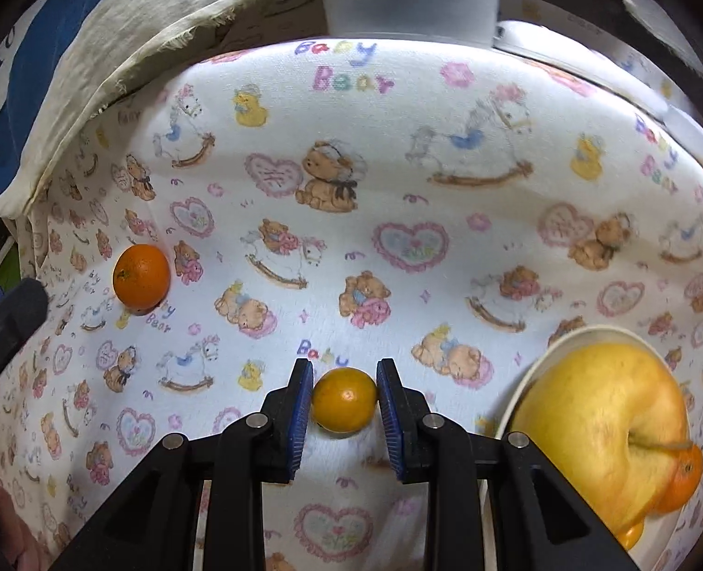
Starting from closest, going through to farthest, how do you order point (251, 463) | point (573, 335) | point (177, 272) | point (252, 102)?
1. point (251, 463)
2. point (252, 102)
3. point (573, 335)
4. point (177, 272)

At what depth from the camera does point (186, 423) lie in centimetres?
12.5

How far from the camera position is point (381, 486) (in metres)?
0.107

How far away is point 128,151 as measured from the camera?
11.8 cm

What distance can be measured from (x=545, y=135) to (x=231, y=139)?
0.404 ft

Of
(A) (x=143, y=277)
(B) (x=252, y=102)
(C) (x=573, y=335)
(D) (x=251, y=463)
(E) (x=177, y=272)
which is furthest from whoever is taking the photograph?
(E) (x=177, y=272)

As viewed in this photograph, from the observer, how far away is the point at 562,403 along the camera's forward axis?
2.76 inches

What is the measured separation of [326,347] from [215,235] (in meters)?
0.096

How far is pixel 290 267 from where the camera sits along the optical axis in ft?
0.528

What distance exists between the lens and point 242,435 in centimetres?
6.7

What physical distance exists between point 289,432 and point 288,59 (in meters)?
0.123

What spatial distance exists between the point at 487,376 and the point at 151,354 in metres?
0.210

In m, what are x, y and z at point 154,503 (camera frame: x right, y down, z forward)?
(-0.045, 0.050, 0.038)

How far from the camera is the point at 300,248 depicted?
0.492 feet

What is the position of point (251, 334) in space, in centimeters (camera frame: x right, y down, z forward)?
(-6.0, 2.9, 16.2)

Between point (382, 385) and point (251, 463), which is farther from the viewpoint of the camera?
point (382, 385)

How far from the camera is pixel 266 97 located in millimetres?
87

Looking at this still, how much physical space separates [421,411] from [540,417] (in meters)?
0.045

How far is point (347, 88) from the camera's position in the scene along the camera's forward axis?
79 mm

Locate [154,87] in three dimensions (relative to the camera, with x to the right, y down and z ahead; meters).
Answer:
(-0.095, -0.098, 0.088)

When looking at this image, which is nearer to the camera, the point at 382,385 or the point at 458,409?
the point at 382,385

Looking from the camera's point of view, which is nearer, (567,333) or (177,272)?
(567,333)

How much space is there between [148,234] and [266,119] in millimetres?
146
